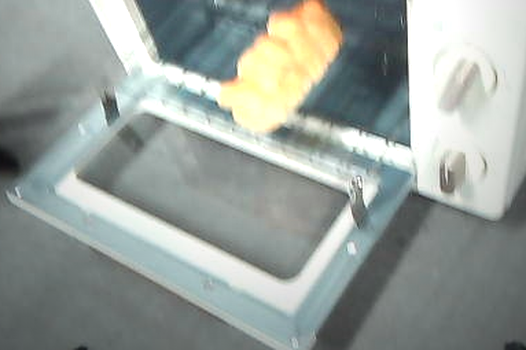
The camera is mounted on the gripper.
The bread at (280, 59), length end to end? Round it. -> 11 cm
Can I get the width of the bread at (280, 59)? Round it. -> 5 cm
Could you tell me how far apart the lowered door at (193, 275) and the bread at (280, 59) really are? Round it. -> 17 cm
